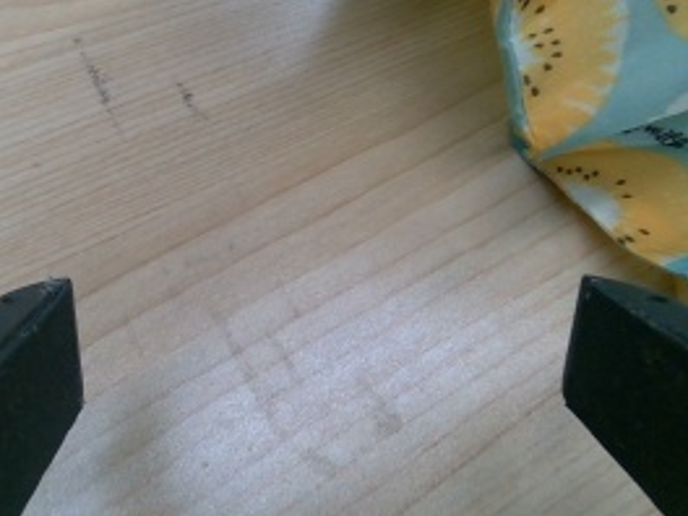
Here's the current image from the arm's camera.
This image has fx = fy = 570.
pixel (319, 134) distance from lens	153 mm
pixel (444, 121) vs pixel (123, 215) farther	Pixel (444, 121)
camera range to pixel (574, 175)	150 mm
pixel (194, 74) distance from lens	159 mm
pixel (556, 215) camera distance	148 mm
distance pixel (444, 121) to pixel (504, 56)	22 mm
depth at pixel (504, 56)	156 mm
